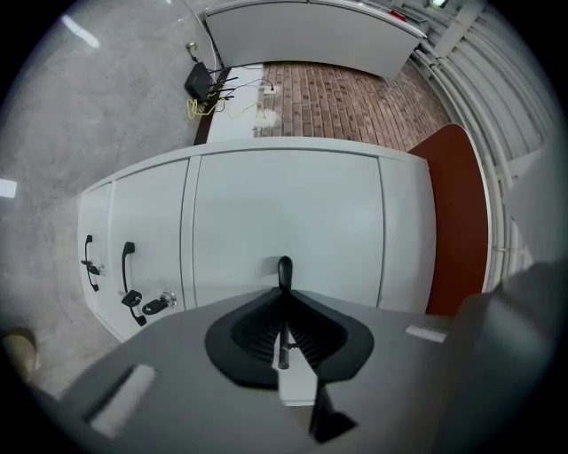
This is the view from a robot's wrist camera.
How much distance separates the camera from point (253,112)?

0.729m

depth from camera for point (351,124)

0.735m

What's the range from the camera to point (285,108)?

0.735m

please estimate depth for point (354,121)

0.737m

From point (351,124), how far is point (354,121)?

0.054m

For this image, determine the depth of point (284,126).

0.731m

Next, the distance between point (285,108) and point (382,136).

0.709m

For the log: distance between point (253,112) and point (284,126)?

0.247m

